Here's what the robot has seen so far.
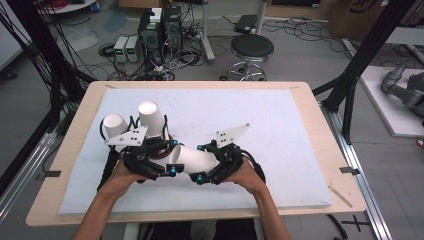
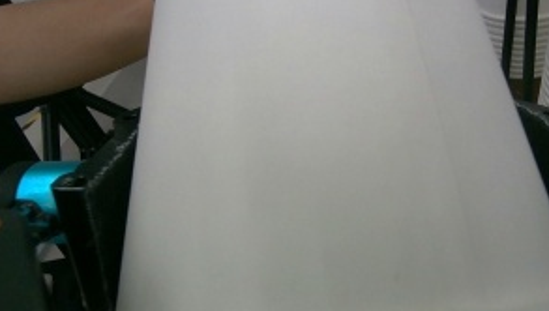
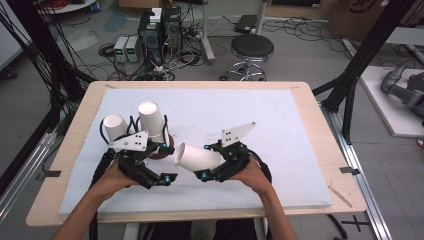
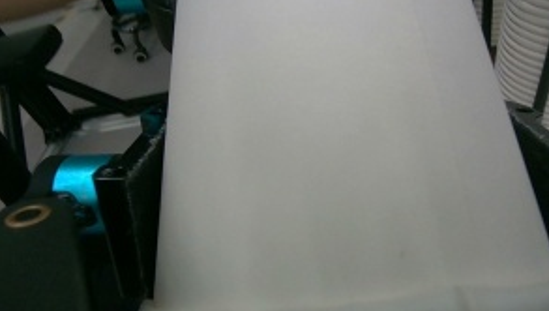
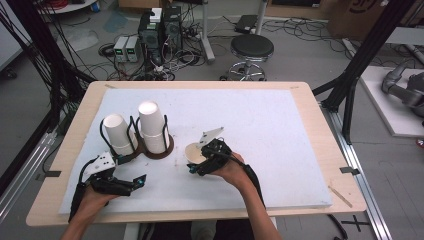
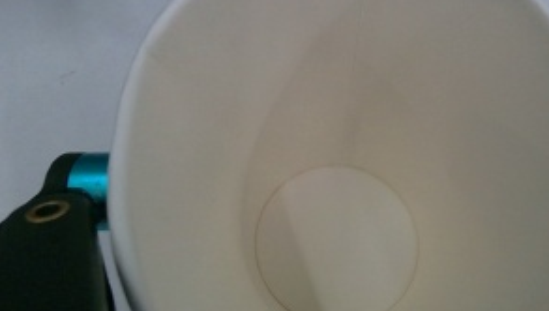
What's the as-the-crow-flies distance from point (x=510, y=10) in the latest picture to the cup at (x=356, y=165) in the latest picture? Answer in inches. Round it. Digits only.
2
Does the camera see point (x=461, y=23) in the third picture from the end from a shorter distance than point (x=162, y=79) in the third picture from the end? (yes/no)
Yes
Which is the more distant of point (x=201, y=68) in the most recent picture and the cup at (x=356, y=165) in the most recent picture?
cup at (x=356, y=165) in the most recent picture
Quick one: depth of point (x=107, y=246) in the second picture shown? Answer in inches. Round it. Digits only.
3
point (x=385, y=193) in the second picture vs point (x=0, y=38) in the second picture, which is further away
point (x=0, y=38) in the second picture
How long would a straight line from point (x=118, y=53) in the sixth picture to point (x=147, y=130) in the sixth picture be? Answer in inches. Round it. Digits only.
5
